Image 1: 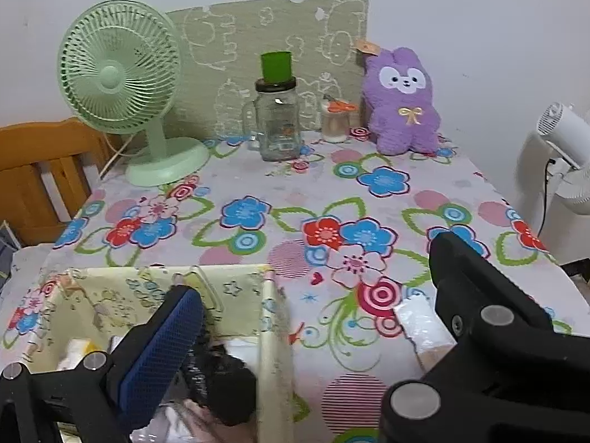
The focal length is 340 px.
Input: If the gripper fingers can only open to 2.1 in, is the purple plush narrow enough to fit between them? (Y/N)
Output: N.
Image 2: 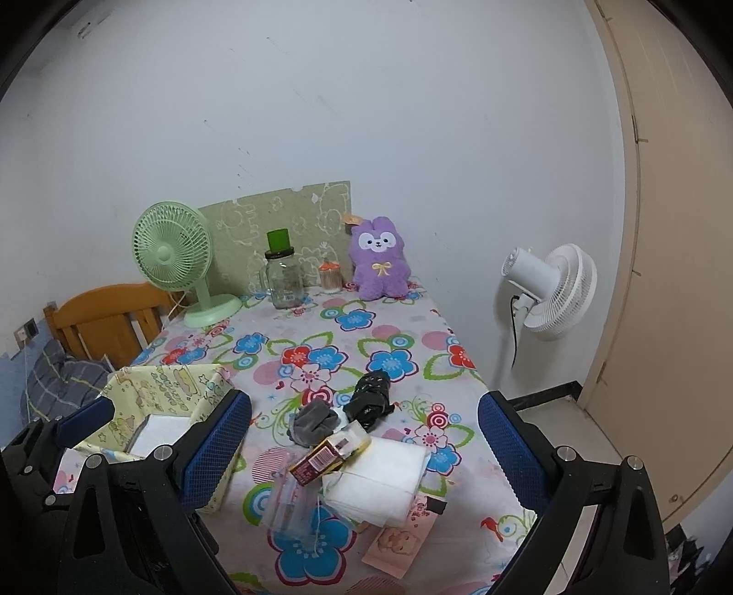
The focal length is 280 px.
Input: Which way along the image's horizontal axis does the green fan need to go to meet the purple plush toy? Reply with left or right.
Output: Right.
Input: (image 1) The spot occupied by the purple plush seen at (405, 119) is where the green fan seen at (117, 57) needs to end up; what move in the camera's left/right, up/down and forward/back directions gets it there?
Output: 16.8 in to the right, 2.4 in down, 8.5 in forward.
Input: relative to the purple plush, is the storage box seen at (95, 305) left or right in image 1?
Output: Left.
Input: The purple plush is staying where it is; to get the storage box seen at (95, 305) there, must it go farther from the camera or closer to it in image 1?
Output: Farther.
